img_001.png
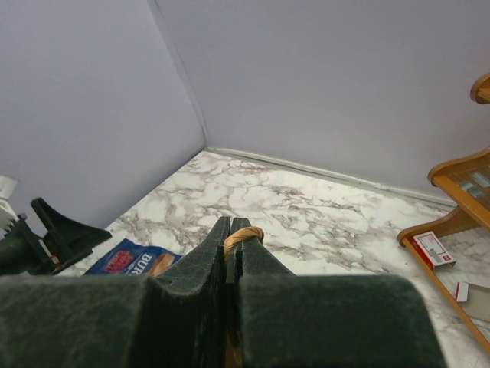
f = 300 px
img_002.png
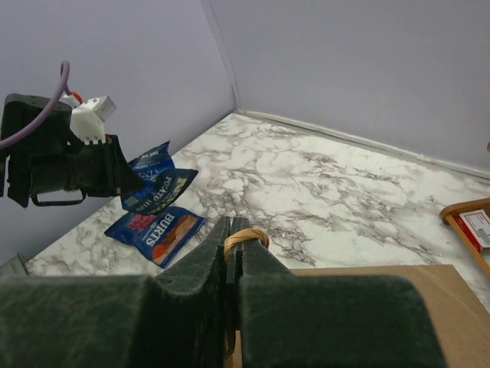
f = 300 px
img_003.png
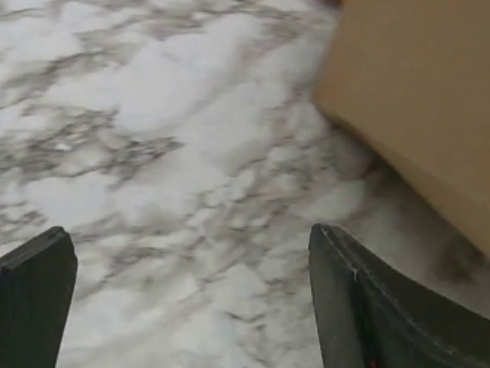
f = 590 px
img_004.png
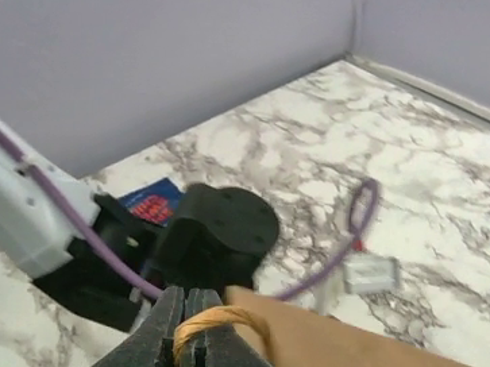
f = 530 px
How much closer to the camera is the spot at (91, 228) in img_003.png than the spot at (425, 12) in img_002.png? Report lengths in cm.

10.5 cm

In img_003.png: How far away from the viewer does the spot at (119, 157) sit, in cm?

Around 42.0 cm

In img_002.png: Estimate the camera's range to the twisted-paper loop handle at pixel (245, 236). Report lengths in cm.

Around 11.2 cm

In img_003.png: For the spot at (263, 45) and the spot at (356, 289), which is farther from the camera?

The spot at (263, 45)

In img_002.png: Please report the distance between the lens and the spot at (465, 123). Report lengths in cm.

Around 55.6 cm

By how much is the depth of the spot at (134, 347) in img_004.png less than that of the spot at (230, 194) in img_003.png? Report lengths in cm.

35.1 cm

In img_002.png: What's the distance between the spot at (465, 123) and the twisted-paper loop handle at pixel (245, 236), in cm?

Around 61.9 cm

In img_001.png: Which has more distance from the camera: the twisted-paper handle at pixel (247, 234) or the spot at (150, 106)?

The spot at (150, 106)

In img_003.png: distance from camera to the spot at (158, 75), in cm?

Around 46.7 cm

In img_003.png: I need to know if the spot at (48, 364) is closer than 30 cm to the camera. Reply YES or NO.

YES

